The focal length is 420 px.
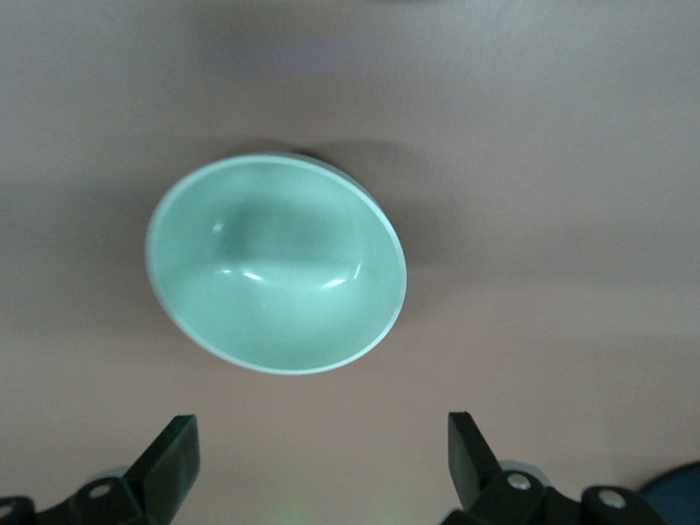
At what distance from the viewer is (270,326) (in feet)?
0.93

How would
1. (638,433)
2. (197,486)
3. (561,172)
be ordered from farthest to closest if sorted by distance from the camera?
(197,486) > (638,433) > (561,172)

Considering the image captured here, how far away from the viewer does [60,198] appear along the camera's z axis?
0.27 m

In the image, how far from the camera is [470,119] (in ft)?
0.78

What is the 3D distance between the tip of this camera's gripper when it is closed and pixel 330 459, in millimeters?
268

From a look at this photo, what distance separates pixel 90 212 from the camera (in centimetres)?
27.9

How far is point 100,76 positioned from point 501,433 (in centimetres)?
39.4

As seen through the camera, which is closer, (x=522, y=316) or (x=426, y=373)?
(x=522, y=316)

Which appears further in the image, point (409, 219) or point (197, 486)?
point (197, 486)

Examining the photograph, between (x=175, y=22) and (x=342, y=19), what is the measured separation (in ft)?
0.29

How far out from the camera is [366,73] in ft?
0.75

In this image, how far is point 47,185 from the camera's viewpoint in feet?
0.89

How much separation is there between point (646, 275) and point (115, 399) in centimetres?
43.3

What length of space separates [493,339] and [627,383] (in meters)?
0.12

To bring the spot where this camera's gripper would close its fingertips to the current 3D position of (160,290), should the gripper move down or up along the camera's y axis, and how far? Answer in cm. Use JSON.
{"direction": "up", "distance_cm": 4.5}

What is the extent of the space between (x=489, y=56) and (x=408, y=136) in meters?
0.06

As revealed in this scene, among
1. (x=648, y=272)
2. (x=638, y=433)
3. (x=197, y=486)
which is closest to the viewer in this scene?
(x=648, y=272)

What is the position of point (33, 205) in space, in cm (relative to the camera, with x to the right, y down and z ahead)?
(-21.2, -3.9, 27.8)

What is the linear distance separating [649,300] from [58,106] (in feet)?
1.30

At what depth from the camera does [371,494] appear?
1.398 ft

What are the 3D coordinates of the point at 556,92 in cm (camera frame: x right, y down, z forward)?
(11.0, -9.3, 22.6)

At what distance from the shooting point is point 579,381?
331mm

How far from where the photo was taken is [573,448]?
373 millimetres

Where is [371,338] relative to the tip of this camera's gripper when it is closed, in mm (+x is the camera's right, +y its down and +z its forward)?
(22, -16, 85)

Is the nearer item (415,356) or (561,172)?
(561,172)

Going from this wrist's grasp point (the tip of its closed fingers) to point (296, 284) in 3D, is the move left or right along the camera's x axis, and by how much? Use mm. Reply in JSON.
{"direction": "left", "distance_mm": 27}

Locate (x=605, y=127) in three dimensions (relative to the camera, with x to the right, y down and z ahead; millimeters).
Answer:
(141, -76, 234)
